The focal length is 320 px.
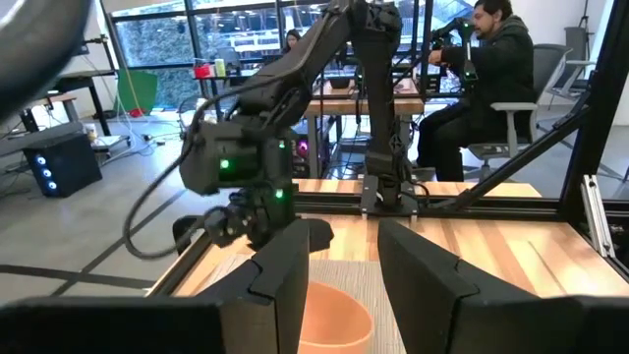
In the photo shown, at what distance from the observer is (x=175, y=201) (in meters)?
2.74

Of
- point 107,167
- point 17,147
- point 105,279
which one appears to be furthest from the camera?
point 107,167

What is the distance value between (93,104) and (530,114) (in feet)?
15.56

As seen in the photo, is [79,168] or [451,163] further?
[79,168]

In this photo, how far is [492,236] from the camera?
2.039ft

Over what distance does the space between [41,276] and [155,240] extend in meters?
0.65

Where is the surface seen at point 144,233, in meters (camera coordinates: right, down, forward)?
(-1.242, 0.388, 2.287)

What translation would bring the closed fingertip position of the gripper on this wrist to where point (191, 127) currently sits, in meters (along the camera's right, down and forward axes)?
(-0.142, -0.074, 0.223)

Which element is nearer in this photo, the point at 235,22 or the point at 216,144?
the point at 216,144

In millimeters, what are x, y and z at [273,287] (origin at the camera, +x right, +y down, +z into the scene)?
(-8, 21, 61)

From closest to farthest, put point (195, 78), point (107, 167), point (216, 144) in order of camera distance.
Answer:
point (216, 144) → point (107, 167) → point (195, 78)

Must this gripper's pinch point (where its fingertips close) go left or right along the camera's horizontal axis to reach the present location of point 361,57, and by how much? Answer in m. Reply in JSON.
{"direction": "right", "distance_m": 0.068}

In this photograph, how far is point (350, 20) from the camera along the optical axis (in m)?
0.49

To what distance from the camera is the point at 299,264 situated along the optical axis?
0.261ft

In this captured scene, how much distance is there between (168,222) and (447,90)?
86.16 inches

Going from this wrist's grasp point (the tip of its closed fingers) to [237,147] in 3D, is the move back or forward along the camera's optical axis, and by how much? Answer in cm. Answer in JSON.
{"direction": "forward", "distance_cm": 23.8}

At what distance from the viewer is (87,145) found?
10.191 feet

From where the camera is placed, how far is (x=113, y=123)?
4.74 metres

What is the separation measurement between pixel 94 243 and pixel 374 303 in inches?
94.15

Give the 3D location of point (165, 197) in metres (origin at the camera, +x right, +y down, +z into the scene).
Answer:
(-1.346, 0.154, 2.822)

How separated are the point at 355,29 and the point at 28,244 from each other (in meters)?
2.82

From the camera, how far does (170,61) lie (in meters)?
4.64

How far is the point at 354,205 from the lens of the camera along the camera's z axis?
2.446 feet

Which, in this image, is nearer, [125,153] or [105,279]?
[105,279]

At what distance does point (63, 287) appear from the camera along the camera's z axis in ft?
5.93

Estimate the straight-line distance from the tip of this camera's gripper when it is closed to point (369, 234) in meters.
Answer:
0.56

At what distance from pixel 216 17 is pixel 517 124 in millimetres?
4072
